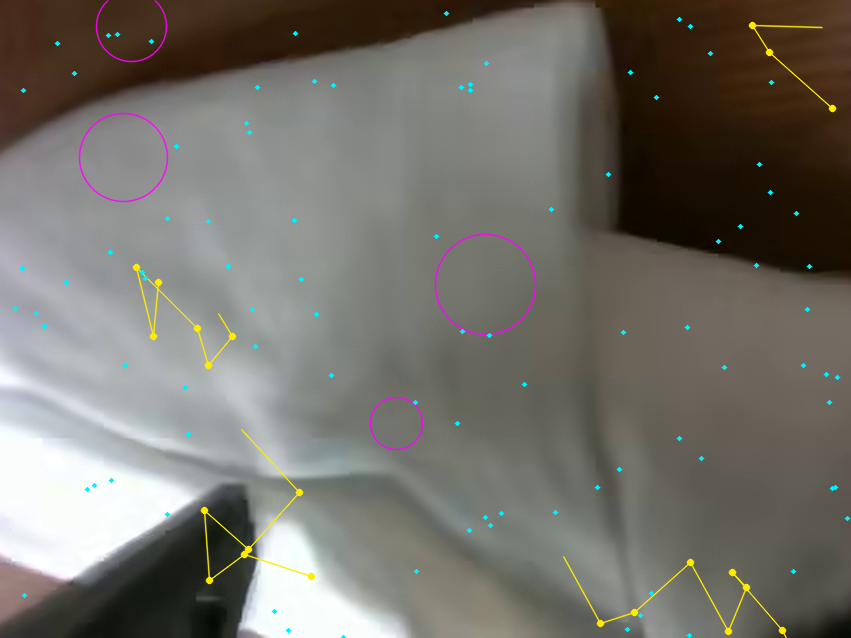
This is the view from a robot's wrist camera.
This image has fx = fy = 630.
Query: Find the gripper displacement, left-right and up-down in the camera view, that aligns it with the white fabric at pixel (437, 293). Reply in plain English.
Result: Move 0.2 in to the left and 1.2 in up.
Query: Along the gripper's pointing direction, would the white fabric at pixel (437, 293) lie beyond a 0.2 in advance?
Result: Yes
